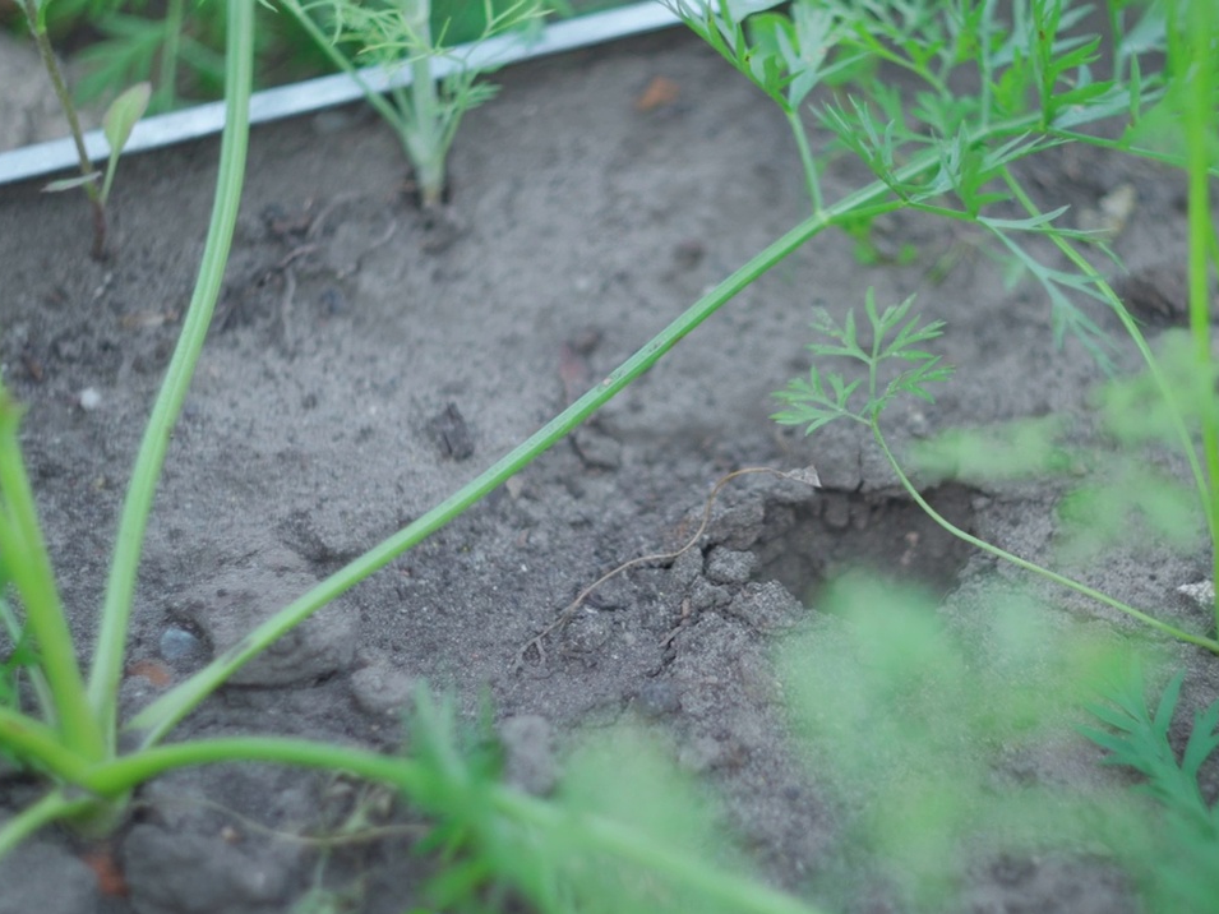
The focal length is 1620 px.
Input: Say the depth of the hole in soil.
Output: 14.2 inches
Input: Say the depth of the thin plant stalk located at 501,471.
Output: 12.0 inches
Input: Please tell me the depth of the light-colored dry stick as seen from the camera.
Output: 13.6 inches
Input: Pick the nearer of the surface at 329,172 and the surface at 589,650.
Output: the surface at 589,650
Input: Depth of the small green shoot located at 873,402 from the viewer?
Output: 12.7 inches
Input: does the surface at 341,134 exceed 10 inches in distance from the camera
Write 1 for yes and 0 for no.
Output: 1
